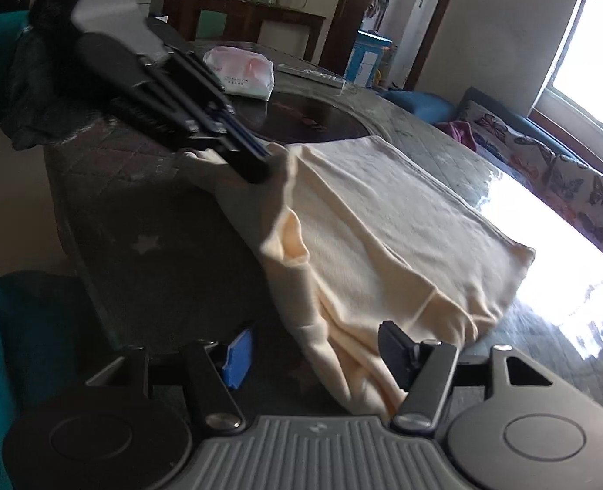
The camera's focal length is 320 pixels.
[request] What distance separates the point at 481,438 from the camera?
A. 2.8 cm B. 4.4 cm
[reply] B.
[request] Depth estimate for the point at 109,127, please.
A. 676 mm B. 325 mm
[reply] B.
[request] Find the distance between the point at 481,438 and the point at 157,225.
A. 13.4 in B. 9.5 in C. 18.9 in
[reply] B.
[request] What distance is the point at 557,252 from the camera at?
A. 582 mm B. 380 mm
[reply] B.
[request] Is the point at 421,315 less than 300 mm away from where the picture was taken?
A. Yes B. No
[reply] A.
